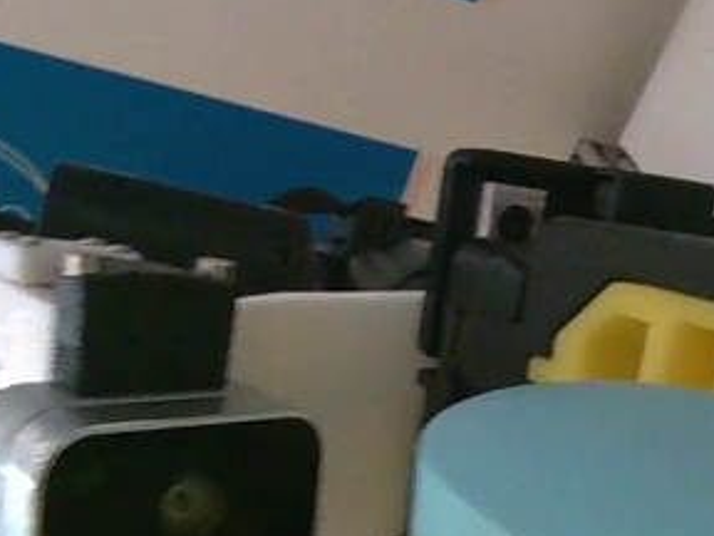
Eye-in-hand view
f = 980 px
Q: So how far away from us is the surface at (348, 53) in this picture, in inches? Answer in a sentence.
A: From where the picture was taken, the surface at (348, 53) is about 28.5 in away.
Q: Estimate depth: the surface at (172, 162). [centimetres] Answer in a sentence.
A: The estimated depth of the surface at (172, 162) from the camera is 75.4 cm.
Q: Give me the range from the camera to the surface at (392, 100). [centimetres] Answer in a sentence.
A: The depth of the surface at (392, 100) is 74.7 cm.
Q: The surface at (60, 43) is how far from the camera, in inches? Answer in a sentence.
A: The distance between the lens and the surface at (60, 43) is 27.5 in.
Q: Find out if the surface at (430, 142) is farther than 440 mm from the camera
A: yep
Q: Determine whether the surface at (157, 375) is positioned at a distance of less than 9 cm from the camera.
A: nope
